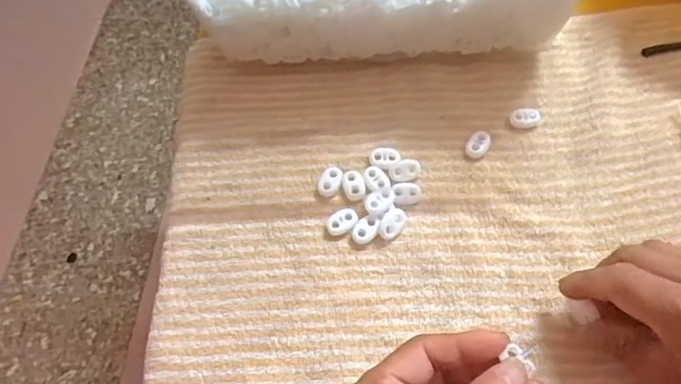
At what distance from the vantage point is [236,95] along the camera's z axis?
0.40 metres

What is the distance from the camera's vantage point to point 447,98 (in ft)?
1.30

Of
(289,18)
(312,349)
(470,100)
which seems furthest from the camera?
(470,100)

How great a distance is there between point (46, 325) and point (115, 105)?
16.89 inches

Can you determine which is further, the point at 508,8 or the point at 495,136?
the point at 495,136

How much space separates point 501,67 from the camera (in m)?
0.40

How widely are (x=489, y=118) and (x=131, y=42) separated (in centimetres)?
94.2

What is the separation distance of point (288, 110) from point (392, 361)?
208mm

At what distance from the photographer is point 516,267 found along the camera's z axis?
0.34m

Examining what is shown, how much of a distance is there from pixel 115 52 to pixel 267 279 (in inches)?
36.62

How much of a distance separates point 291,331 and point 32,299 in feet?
2.41

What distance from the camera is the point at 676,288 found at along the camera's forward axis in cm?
24.5

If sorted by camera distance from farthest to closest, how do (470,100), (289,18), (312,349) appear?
(470,100) → (289,18) → (312,349)

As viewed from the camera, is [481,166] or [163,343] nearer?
[163,343]

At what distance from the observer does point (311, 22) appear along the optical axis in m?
0.36

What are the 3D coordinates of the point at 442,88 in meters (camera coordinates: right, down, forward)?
(0.080, -0.081, 0.400)

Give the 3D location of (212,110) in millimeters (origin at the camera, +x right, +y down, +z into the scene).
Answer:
(-98, -63, 401)

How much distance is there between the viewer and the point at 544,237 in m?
0.34

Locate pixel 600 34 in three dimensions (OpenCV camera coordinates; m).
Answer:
(0.207, -0.125, 0.406)

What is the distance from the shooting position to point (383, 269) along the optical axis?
1.127 ft

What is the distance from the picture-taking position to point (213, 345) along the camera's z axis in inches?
13.01

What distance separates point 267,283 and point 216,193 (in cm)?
7.8
